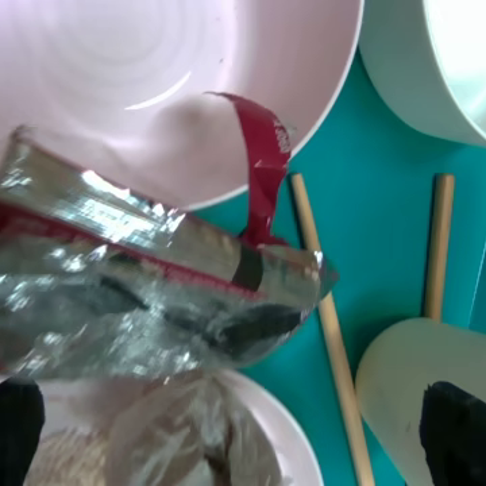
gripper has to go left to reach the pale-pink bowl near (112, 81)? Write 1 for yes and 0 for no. 1
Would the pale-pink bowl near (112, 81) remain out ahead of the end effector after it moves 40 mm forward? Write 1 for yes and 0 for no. 1
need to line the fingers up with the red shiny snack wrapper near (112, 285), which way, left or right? Left
